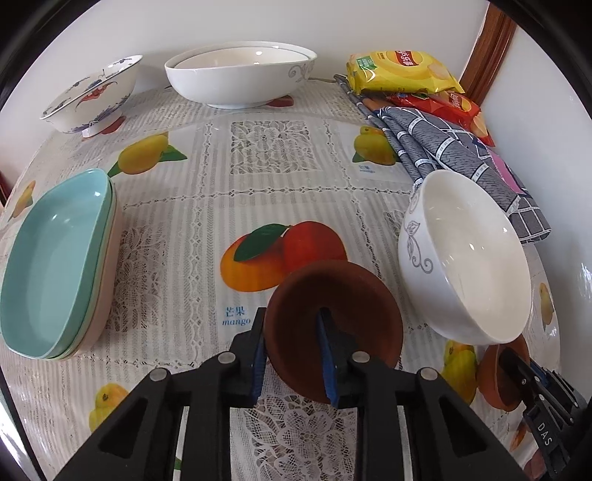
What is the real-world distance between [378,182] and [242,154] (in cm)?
12.9

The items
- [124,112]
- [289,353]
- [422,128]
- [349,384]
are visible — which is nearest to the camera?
[349,384]

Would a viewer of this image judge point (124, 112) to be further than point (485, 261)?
Yes

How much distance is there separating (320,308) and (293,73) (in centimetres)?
23.2

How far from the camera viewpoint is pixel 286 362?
9.4 cm

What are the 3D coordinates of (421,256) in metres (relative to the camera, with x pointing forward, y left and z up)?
(0.101, -0.064, 0.001)

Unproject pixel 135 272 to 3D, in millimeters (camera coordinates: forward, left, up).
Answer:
(129, 107, -10)

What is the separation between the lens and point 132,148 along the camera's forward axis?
17.3 centimetres

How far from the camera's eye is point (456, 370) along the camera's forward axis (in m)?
0.124

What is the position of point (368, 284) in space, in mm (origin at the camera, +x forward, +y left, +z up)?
(112, -39, -14)

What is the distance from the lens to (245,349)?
8.3 cm

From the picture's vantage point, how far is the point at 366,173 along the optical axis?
197 mm

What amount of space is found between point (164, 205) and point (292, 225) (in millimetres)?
102

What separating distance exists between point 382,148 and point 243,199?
16.8cm

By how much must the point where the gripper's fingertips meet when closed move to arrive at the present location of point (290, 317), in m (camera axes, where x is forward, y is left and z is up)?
(-0.023, 0.001, 0.006)

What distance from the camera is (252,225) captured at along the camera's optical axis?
0.156 meters

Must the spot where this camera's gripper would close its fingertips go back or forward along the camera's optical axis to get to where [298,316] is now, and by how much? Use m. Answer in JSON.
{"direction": "back", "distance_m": 0.019}

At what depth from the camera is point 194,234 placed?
0.483 ft

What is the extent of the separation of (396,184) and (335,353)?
182 millimetres

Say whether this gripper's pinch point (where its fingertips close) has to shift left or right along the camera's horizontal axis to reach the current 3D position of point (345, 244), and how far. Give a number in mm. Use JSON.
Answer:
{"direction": "right", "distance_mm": 38}

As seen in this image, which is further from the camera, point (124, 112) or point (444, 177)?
point (124, 112)

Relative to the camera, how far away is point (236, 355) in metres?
0.079

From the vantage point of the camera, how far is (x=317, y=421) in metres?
0.105

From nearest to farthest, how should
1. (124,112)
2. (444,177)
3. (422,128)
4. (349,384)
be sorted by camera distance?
(349,384), (444,177), (422,128), (124,112)

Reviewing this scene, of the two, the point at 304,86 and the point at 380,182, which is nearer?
the point at 380,182

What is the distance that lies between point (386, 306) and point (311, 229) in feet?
0.252

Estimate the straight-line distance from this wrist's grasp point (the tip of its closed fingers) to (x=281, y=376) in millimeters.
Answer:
43
